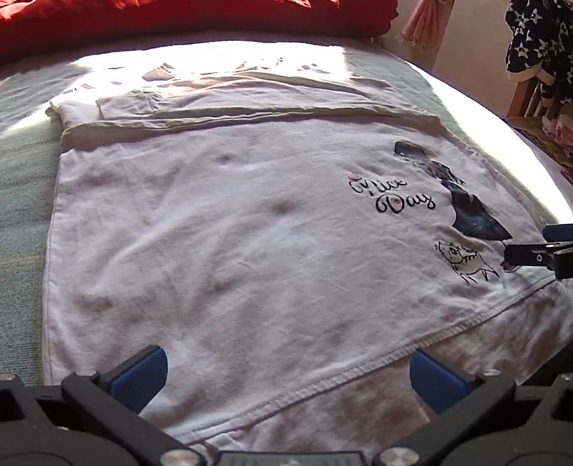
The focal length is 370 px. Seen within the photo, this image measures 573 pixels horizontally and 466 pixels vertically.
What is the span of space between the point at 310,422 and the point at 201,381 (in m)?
0.054

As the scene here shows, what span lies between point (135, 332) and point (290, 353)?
0.258 ft

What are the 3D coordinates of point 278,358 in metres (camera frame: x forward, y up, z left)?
(0.176, -0.061, 0.004)

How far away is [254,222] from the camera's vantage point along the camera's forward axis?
0.815ft

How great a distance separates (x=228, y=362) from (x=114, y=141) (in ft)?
0.744

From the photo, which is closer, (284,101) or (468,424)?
(468,424)

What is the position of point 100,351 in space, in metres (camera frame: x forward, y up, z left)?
(0.158, -0.056, 0.090)

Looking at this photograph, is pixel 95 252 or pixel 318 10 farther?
pixel 318 10

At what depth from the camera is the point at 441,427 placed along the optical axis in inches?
2.56

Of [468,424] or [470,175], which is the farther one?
[470,175]

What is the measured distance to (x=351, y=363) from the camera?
0.595ft

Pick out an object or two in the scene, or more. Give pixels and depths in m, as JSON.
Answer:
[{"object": "rolled red duvet", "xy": [144, 9], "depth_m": 0.609}, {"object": "star-patterned garment", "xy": [549, 39], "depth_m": 0.892}, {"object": "white T-shirt", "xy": [244, 234], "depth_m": 0.238}]

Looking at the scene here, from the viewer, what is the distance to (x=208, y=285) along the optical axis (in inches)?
7.96

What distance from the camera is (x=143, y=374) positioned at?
0.111 metres

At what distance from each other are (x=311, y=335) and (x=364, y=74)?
573 mm

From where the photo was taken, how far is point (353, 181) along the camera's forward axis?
30.3cm

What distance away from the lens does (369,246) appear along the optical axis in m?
0.246

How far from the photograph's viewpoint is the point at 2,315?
0.159 metres
